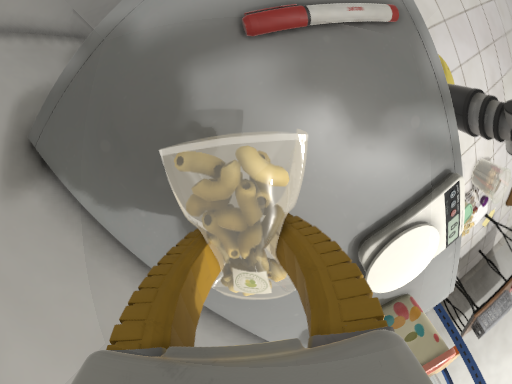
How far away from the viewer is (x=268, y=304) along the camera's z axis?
0.975 ft

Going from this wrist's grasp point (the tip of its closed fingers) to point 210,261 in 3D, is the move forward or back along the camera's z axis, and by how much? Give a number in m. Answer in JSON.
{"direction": "back", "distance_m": 0.033}

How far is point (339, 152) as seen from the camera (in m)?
0.196

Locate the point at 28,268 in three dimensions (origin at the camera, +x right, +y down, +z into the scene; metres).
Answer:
(-0.201, 0.068, 0.115)

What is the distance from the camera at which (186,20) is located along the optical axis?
134mm

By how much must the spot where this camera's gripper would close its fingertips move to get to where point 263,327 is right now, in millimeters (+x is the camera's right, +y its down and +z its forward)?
(20, 197, 167)

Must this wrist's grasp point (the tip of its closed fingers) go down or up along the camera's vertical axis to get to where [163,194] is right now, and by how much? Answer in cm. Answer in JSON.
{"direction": "up", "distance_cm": 3.1}

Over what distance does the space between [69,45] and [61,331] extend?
1.761 ft

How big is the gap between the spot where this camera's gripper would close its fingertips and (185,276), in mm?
72

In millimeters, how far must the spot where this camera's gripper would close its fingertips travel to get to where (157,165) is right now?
104

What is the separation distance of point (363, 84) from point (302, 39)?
0.219 ft

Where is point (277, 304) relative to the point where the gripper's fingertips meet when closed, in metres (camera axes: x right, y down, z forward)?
(0.039, 0.132, 0.134)

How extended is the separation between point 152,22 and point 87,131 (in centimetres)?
11.7

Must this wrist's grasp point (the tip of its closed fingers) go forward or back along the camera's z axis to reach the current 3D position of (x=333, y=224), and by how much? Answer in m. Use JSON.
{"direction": "forward", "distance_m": 0.070}

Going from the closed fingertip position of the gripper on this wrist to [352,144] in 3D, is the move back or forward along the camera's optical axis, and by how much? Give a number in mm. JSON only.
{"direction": "forward", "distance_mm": 28}

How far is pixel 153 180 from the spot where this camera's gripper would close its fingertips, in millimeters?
105

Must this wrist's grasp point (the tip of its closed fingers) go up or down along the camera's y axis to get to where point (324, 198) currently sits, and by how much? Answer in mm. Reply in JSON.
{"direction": "up", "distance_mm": 27}

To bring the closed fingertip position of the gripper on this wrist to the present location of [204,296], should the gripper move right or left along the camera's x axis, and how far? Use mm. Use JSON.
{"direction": "left", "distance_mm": 22}

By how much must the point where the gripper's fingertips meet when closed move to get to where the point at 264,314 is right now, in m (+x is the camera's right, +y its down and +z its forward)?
(0.020, 0.156, 0.146)

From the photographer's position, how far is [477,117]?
39.9 cm
